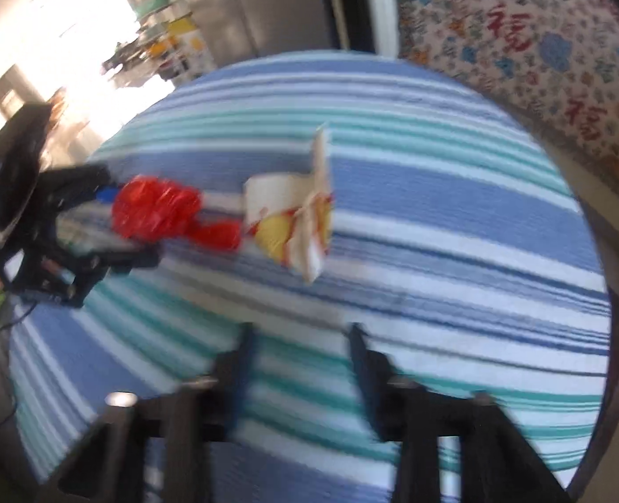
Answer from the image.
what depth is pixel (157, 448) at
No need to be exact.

About 112 mm from the camera.

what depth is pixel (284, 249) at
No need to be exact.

About 158 mm from the camera.

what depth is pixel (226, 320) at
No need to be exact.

About 147 mm from the camera.

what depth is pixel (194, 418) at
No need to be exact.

About 58 mm from the camera.

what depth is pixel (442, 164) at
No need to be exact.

About 174 mm from the camera.

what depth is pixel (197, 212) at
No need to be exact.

About 189 mm from the camera.

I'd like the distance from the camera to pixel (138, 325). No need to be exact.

That's 154 mm.

